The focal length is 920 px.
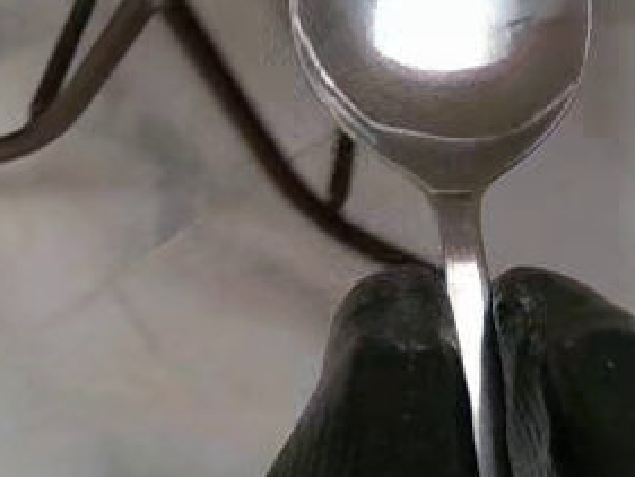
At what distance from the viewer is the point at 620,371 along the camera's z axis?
6.8cm

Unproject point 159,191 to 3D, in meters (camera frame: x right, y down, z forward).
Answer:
(-0.153, -0.046, 0.872)

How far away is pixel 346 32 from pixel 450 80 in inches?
0.57

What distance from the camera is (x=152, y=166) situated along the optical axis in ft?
2.908

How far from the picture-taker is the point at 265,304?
81.8cm

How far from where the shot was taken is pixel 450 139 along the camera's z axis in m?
0.115

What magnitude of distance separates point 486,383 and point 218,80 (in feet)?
1.762

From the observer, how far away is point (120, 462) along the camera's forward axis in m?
0.740

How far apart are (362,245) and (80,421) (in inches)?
11.06

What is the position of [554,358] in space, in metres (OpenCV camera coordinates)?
(0.019, 0.009, 0.071)

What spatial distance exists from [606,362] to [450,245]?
0.047 metres

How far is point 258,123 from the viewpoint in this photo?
630 mm

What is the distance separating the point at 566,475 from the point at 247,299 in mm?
762

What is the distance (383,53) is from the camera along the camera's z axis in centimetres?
11.6

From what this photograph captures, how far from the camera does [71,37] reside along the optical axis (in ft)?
2.540

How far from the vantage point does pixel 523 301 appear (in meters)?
0.092

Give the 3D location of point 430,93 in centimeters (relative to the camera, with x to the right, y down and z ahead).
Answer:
(1.4, -1.9, 11.5)

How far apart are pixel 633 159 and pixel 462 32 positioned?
880 mm
